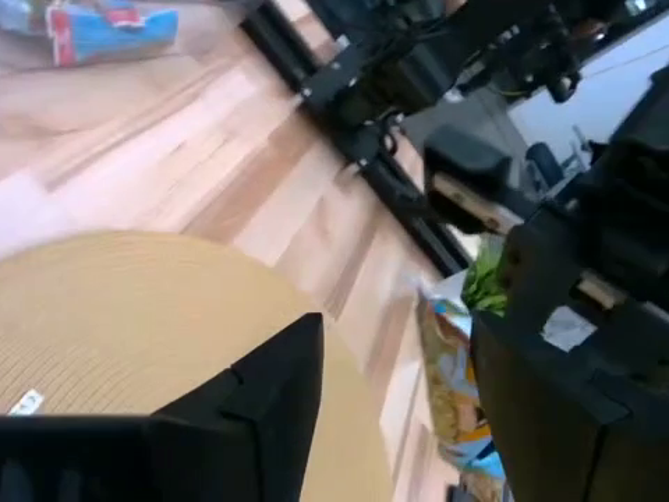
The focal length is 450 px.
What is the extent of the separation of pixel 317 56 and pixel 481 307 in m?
0.380

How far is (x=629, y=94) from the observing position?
11.104 feet

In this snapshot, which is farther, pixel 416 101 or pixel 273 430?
pixel 416 101

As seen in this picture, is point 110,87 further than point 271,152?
No

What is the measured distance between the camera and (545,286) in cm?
16.3

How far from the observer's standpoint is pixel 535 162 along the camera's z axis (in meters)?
3.277

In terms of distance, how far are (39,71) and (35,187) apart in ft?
0.315

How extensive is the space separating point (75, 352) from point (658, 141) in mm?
303

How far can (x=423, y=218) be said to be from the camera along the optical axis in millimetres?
609

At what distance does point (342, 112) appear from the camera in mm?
557

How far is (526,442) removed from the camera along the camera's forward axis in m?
0.077

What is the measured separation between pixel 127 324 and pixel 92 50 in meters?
0.214

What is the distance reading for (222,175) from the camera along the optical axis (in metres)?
0.419

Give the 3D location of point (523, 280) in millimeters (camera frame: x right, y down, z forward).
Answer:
(72, 11, 168)

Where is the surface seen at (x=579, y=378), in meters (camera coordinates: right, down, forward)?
(0.039, 0.020, 0.068)

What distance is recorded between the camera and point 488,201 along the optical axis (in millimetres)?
192

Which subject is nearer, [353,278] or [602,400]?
[602,400]
